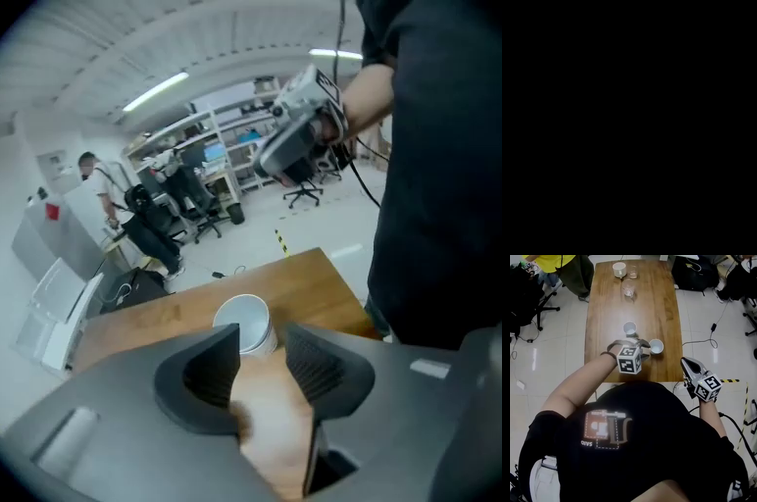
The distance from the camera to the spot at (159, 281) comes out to 5 feet.
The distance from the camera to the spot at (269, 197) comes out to 8 feet.
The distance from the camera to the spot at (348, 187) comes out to 7 feet.
